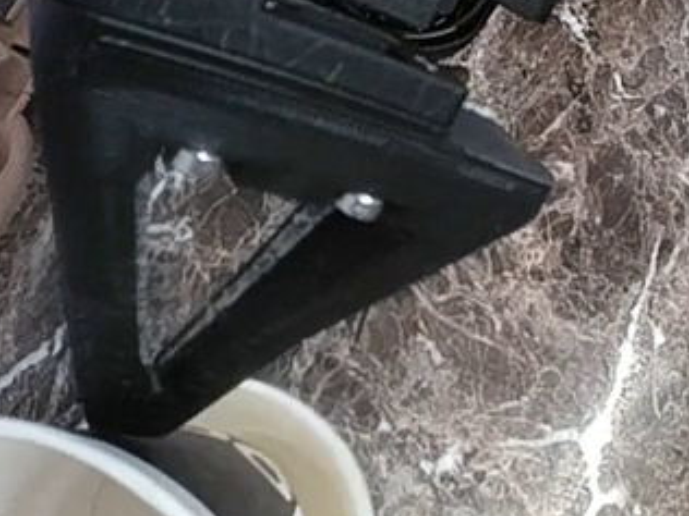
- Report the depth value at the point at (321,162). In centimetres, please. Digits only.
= 8.1
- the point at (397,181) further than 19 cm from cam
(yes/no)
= no
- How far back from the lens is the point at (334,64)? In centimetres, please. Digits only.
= 7.5
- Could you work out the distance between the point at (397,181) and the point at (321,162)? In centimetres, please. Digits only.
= 1.0
